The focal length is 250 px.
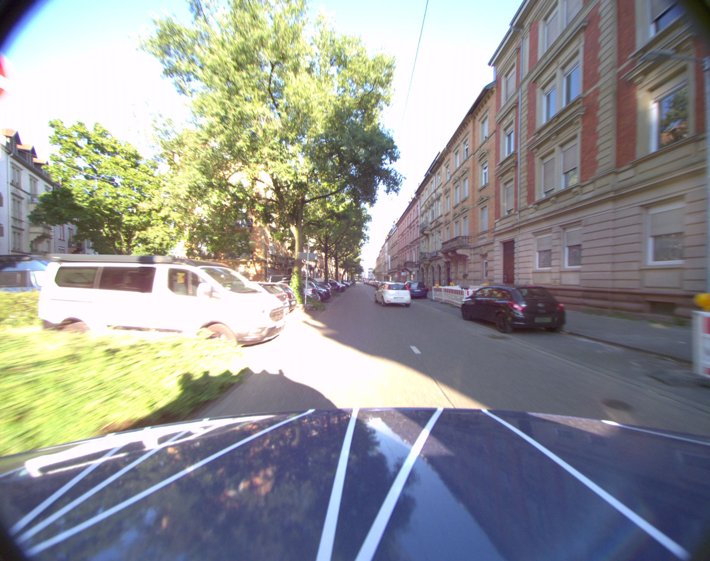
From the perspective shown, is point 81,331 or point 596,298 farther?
point 596,298

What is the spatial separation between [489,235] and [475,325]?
36.7 ft

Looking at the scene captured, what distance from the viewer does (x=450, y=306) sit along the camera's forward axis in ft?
52.3

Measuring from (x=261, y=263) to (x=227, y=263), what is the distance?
3.29 metres

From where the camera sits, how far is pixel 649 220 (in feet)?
27.3

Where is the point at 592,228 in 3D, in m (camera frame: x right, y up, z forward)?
(9.46, 2.21, 9.99)

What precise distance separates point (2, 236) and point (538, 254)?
44698mm

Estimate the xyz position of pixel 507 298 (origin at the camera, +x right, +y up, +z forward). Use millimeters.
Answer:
(4527, -450, 7479)

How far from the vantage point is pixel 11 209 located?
27.1 m

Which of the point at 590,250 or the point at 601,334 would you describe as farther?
the point at 590,250

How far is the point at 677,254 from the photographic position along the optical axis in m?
7.70

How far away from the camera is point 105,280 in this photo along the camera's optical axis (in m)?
5.07

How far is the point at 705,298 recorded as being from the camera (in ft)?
21.9

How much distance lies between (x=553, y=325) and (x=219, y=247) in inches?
781

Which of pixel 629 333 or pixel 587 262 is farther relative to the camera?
pixel 587 262

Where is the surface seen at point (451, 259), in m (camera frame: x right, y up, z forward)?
(9.36, 2.35, 24.65)

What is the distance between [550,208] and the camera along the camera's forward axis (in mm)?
12158

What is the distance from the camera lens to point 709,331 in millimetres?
3599

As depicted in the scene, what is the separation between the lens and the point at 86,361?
100 inches

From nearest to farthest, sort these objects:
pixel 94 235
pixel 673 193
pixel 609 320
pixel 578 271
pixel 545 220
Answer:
pixel 673 193 → pixel 609 320 → pixel 578 271 → pixel 545 220 → pixel 94 235

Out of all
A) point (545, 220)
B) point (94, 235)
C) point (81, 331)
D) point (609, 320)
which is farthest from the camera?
point (94, 235)

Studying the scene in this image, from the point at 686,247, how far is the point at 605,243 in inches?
92.1

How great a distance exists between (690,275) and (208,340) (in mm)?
12626
